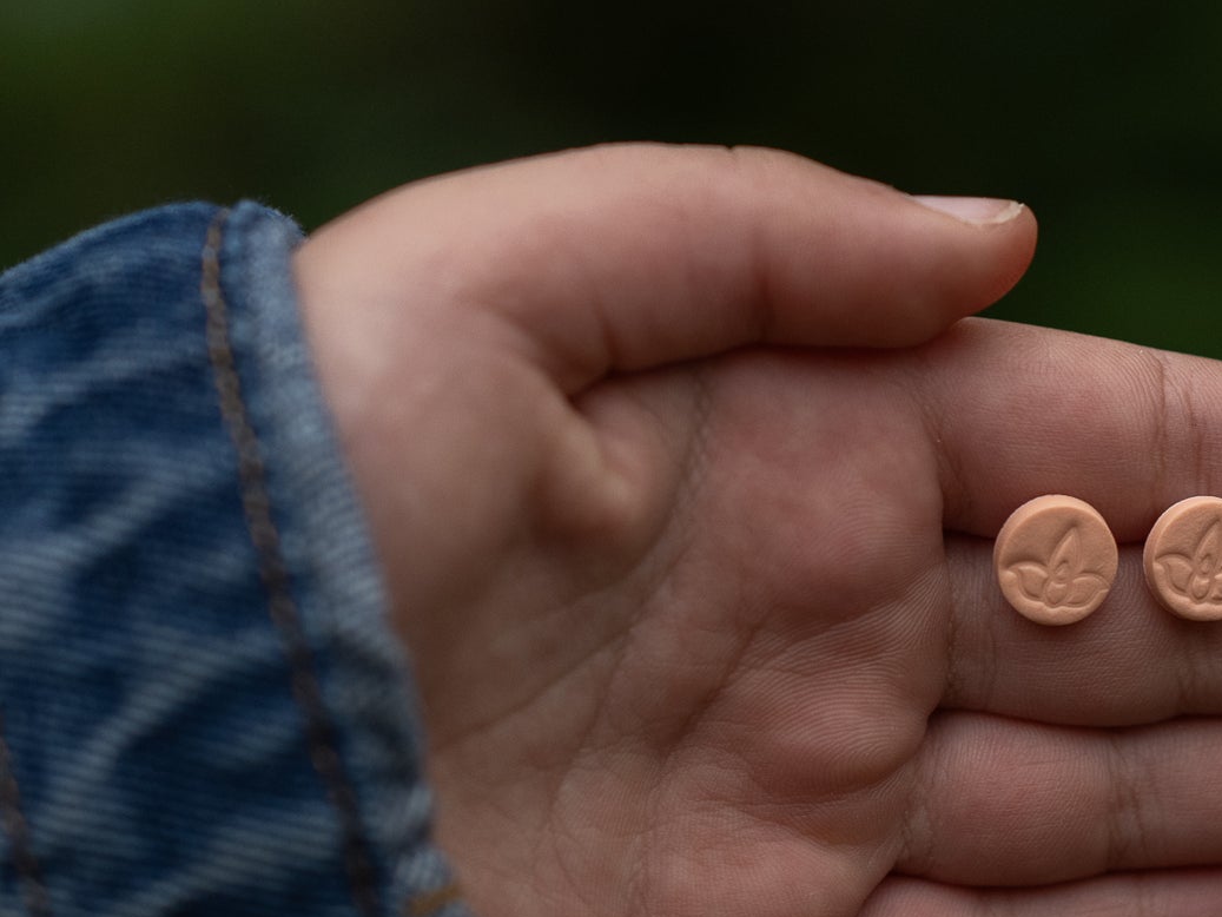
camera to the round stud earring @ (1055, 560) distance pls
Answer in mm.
~245 mm
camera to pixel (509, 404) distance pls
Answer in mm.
~213 mm
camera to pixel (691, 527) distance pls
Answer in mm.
~233 mm
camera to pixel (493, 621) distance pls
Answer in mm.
~221 mm
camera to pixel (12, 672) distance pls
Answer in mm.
~193 mm
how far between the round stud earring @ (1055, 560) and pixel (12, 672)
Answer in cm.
~10.0 cm
